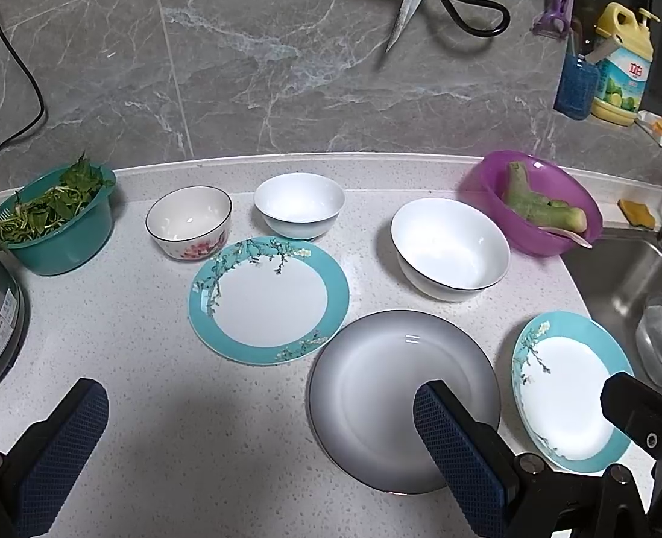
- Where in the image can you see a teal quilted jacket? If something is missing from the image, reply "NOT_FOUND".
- NOT_FOUND
- Can you see the small white bowl?
- yes
- Find the large white bowl and give the pixel. If something is missing from the image, reply "NOT_FOUND".
- (451,248)
- Tell me the distance from the camera to the grey-rimmed plate. Reply in plain English. If something is missing from the image, reply "NOT_FOUND".
- The camera is separated from the grey-rimmed plate by 13.9 inches.
- Let me check the distance from pixel (312,337) to pixel (234,21). Reply in plain English.
- Measured in 3D, the distance from pixel (312,337) to pixel (234,21) is 14.7 inches.
- Point to a flower-patterned bowl. If something is missing from the image, reply "NOT_FOUND".
- (189,221)
